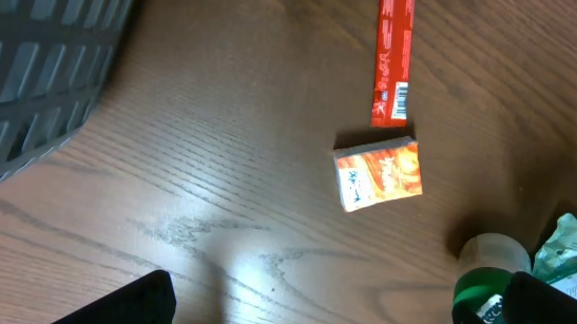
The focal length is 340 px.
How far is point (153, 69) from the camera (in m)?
0.272
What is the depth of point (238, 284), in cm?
33.8
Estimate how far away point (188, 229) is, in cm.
31.3
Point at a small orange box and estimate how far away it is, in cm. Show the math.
Pixel: (377, 166)
Edges: (337, 182), (419, 166)
Span in pixels = sqrt((419 - 337)^2 + (182 - 166)^2) = 84 px
Physical span ≈ 7.3 cm
Depth = focal length * physical span / span in pixels = 340 * 7.3 / 84 = 29.5 cm
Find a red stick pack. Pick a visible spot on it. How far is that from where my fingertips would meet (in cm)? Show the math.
Where the fingertips would meet: pixel (332, 291), depth ≈ 9.5 cm
Red stick pack: pixel (386, 86), depth ≈ 29.8 cm
Forward = object depth - fingertip depth = 29.8 - 9.5 = 20.3 cm
Right of the fingertips ≈ 4.5 cm
Down from the fingertips ≈ -10.7 cm
Distance = sqrt(forward^2 + right^2 + down^2) = sqrt(20.3^2 + 4.5^2 + (-10.7)^2) = 23.4 cm
